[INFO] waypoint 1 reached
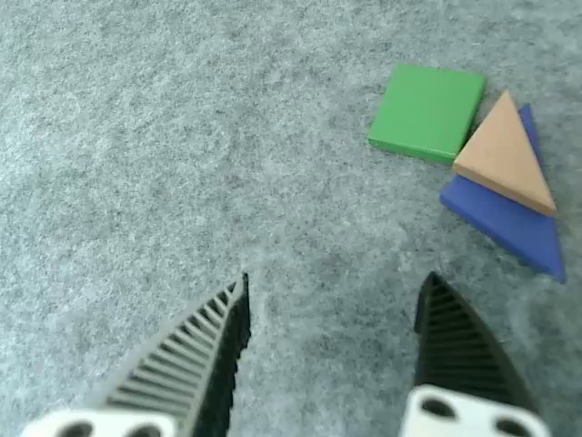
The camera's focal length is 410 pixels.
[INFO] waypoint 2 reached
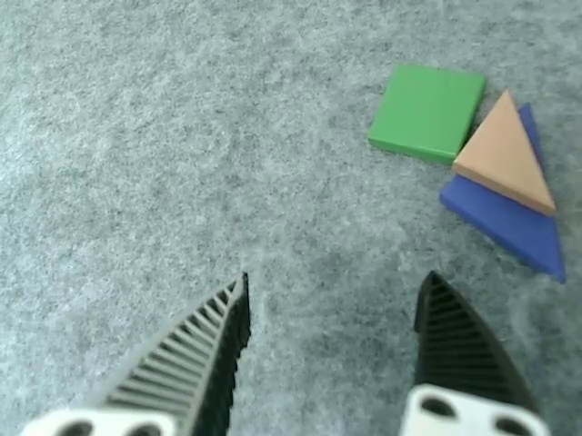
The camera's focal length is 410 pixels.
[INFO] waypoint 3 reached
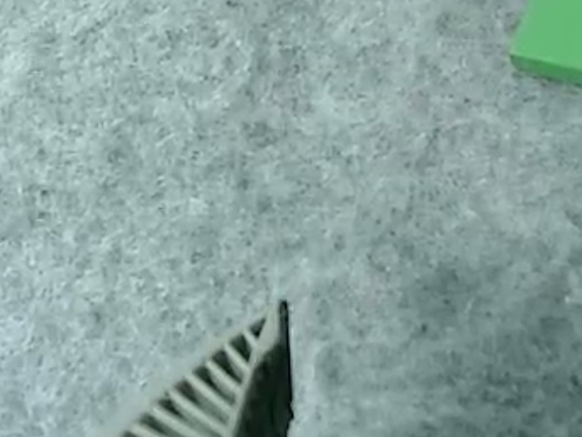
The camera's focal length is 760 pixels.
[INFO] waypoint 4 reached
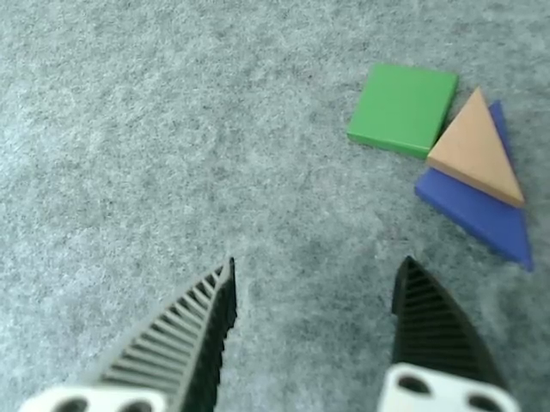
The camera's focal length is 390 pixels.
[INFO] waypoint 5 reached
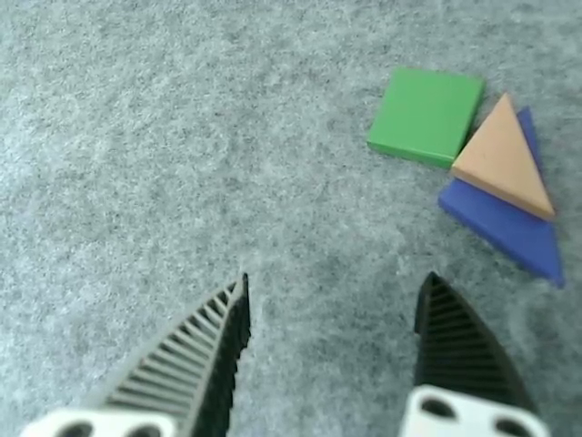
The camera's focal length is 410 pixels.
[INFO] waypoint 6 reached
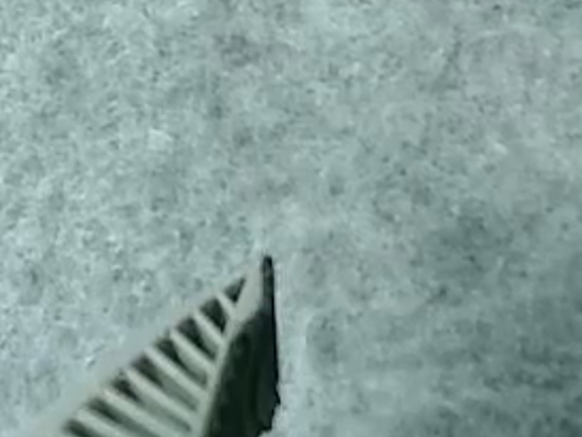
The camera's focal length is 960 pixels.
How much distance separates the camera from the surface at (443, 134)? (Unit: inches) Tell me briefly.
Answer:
Estimated at 6.5 inches.
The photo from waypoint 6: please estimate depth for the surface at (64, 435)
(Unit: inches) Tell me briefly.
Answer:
3.7 inches.
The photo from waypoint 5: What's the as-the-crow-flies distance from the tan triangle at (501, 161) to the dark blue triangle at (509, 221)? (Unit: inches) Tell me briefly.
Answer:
Close to 0.8 inches.
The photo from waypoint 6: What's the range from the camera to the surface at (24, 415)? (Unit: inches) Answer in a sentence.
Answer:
That's 7.2 inches.
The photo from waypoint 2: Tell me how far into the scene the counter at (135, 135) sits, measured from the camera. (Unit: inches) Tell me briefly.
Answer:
Depth: 8.4 inches.
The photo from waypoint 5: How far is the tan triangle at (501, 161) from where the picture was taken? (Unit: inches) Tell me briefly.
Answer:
Roughly 5.6 inches.
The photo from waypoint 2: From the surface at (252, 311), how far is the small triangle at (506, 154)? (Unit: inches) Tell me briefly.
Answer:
Roughly 4.3 inches in a straight line.
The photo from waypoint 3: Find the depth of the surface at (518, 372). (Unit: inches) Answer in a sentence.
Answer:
That's 5.8 inches.
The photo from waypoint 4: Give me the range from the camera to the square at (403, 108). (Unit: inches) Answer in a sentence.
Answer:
It's 6.4 inches away.
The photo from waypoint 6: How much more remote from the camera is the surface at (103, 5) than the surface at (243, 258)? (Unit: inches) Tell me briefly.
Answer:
Approximately 1.1 inches.
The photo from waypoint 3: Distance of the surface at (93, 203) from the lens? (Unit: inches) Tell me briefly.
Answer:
Maybe 7.9 inches.
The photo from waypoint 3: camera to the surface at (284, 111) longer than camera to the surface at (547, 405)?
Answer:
Yes.
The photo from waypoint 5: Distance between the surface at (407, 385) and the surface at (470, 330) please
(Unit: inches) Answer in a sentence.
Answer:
It comes to 2.1 inches.
